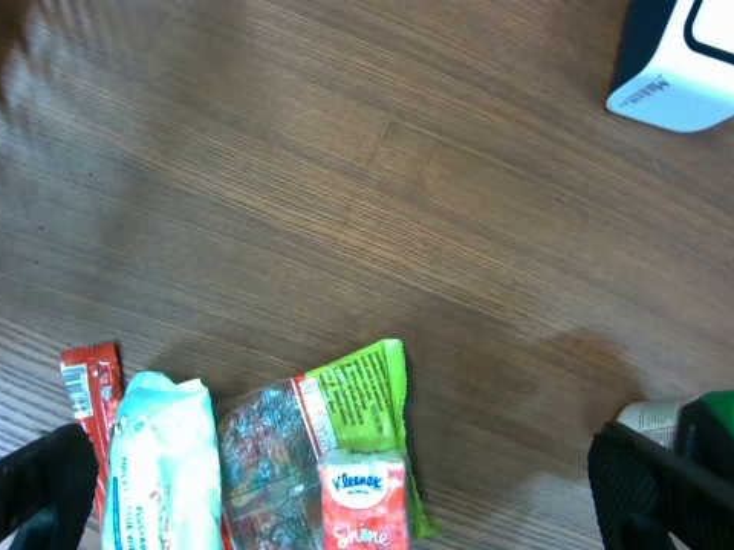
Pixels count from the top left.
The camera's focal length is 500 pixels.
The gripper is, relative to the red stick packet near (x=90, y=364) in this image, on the right.
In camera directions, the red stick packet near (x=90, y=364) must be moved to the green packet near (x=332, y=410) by 15cm to the right, 3cm down and 0cm forward.
